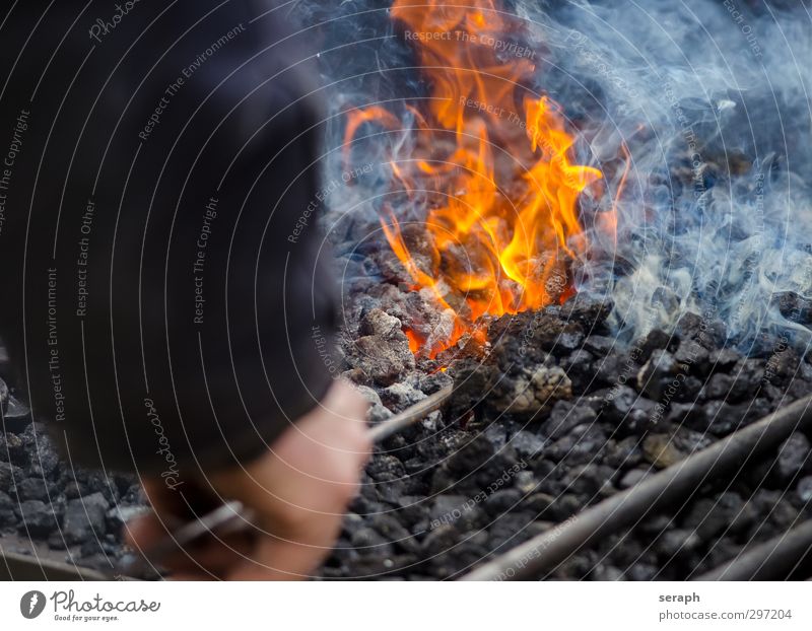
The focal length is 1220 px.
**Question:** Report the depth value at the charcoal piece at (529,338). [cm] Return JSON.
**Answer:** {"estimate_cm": 87.9}

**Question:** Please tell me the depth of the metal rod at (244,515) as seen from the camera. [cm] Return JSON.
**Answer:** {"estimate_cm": 83.8}

